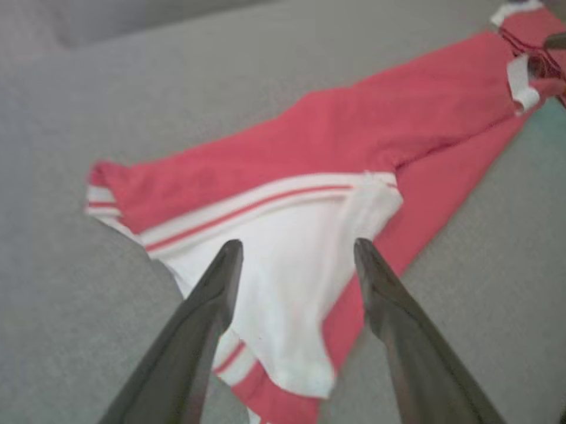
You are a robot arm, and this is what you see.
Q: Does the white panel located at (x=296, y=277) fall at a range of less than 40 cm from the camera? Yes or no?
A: Yes
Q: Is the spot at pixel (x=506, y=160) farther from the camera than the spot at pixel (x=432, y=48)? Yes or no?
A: No
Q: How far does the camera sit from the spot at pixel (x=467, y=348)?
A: Its depth is about 18.3 cm.
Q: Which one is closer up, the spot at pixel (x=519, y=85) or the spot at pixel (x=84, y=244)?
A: That's the spot at pixel (x=84, y=244).
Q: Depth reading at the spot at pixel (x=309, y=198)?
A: 19.1 cm, roughly.
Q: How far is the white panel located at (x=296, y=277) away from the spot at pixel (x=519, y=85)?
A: The distance is about 33.4 cm.
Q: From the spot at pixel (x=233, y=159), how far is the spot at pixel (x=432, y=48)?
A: Around 30.2 cm, point to point.
